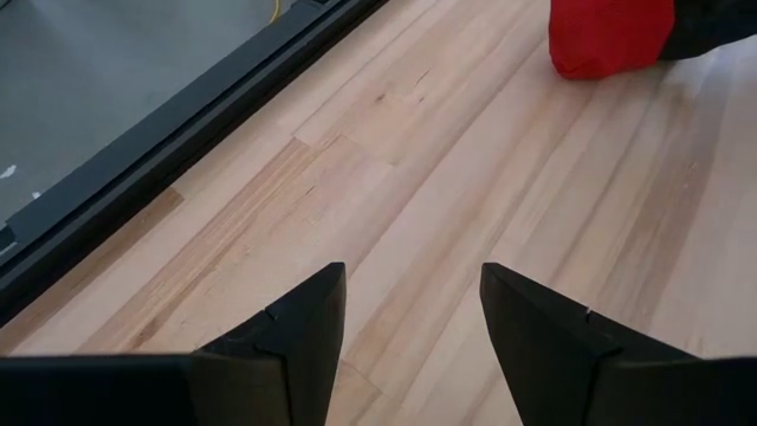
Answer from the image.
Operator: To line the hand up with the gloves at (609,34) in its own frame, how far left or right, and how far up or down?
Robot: 0.138 m to the right; 0.082 m up
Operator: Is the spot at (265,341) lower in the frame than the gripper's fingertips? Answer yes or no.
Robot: Yes
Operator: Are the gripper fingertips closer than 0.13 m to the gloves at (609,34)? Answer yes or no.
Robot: No
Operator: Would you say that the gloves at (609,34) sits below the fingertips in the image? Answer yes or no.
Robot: No
